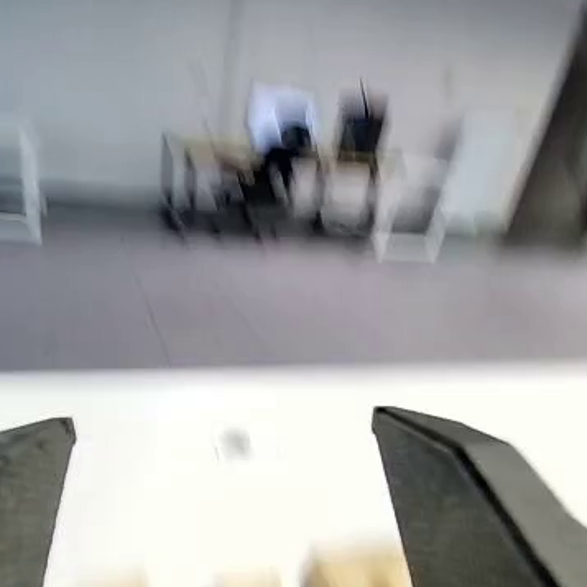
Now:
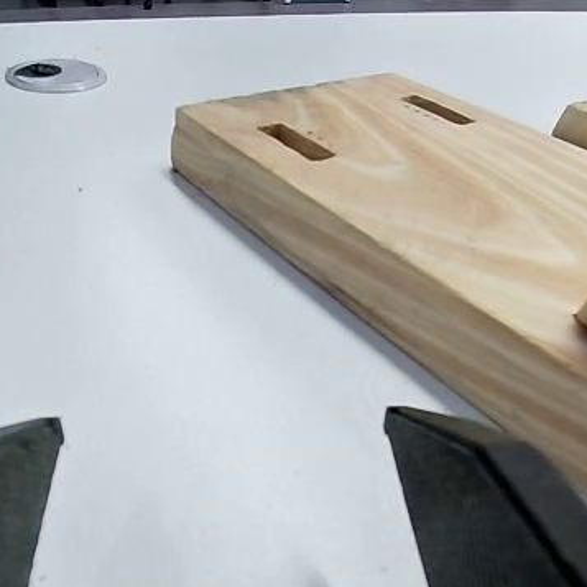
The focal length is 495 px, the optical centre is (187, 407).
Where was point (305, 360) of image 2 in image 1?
out of view
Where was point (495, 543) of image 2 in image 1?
on the gripper
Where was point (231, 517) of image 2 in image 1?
out of view
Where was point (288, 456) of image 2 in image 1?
out of view
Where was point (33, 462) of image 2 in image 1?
on the gripper
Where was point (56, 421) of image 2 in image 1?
on the gripper
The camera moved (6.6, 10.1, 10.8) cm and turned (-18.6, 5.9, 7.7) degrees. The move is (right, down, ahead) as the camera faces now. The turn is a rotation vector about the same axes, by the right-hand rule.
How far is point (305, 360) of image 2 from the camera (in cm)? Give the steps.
Same point in image 1: out of view, so can't triangulate
Estimated depth ≈ 16.6 cm
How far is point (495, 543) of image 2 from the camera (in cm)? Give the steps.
Same point in image 1: it moves with the camera, so can't triangulate
Estimated depth ≈ 6.3 cm
